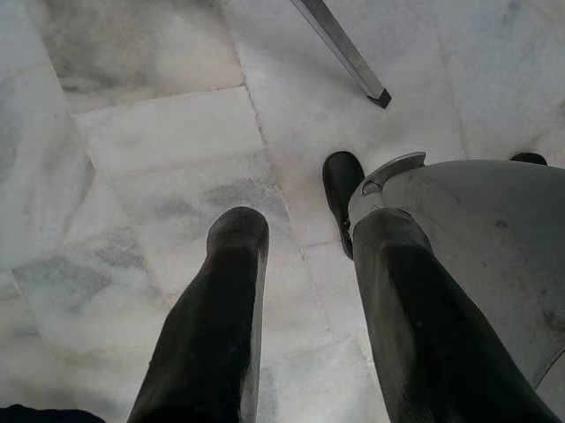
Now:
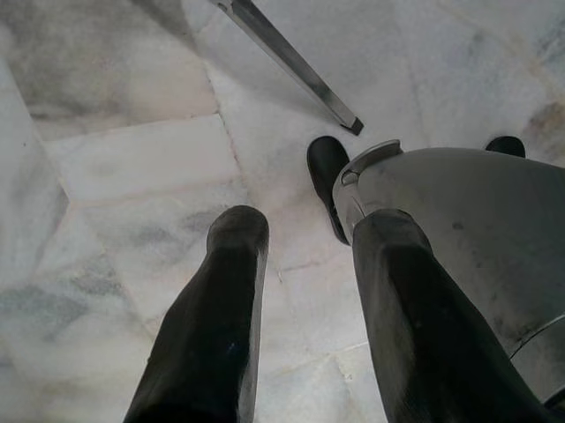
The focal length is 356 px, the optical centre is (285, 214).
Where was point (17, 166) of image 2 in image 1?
[48, 138]
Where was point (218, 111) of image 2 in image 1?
[244, 83]
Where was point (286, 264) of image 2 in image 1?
[309, 241]
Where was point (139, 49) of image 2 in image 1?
[168, 21]
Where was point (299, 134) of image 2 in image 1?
[325, 107]
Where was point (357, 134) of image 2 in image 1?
[384, 107]
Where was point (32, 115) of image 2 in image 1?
[63, 87]
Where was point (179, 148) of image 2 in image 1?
[204, 120]
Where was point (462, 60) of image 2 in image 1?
[496, 30]
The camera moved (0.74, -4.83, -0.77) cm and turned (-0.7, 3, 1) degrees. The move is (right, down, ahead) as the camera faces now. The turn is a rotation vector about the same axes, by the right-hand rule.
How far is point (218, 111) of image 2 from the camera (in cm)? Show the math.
Match in image 1: (244, 83)
Lens distortion: small
With the camera's turn undone = (244, 83) rotated by (0.7, -3, -1) degrees = (222, 78)
Shift in y = 78 - 111 = -33 px
Pixels from centre = 78 - 214 = -136 px
Depth = (focal length · move down - pixels from centre · move ahead) / shift = (356 · (-4.83) - (-136) · (-0.77)) / (-33) = (-1719.48 - 104.72) / (-33) = -1824.2 / (-33) = 55.3 cm
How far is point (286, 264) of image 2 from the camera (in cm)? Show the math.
Match in image 1: (309, 241)
Lens distortion: small
With the camera's turn undone = (309, 241) rotated by (0.7, -3, -1) degrees = (291, 236)
Shift in y = 236 - 264 = -28 px
Pixels from centre = 236 - 214 = 22 px
Depth = (focal length · move down - pixels from centre · move ahead) / shift = (356 · (-4.83) - 22 · (-0.77)) / (-28) = (-1719.48 - (-16.94)) / (-28) = -1702.54 / (-28) = 60.8 cm
